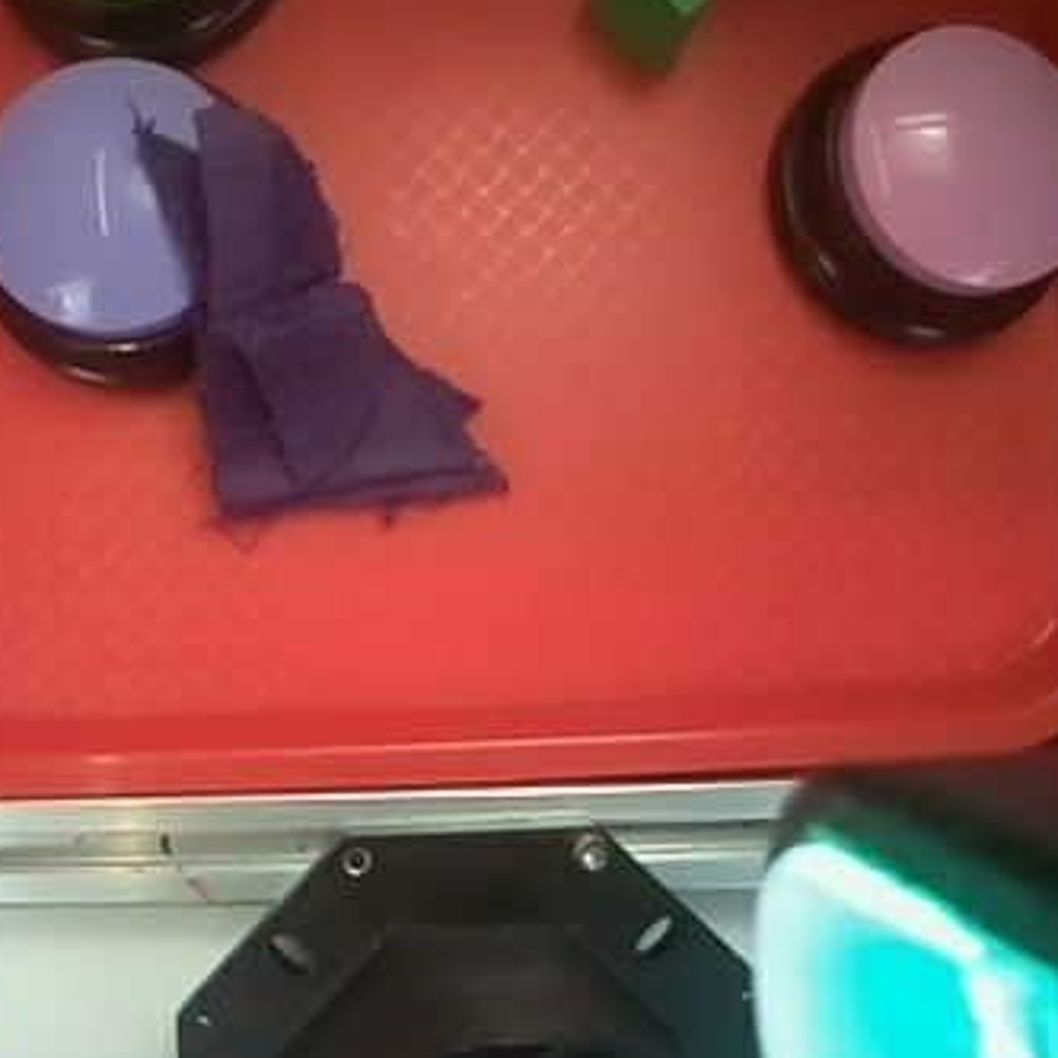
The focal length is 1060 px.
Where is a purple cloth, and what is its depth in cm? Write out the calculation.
Position in the image: (310, 348)
Edges: (270, 120), (364, 507)
Apparent size = √((364 − 270)² + (507 − 120)²) = 398 px
Real size ≈ 10.1 cm
Depth = focal length × real size ÷ apparent size = 1060 × 10.1 ÷ 398 = 26.9 cm
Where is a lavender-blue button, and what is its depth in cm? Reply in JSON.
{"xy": [87, 211], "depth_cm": 26.3}
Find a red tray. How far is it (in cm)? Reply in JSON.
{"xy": [696, 603], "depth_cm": 29.2}
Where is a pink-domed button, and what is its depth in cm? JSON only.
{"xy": [951, 180], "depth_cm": 26.2}
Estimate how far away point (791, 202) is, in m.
0.288
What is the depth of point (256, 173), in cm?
25.2
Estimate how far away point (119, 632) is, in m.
0.289
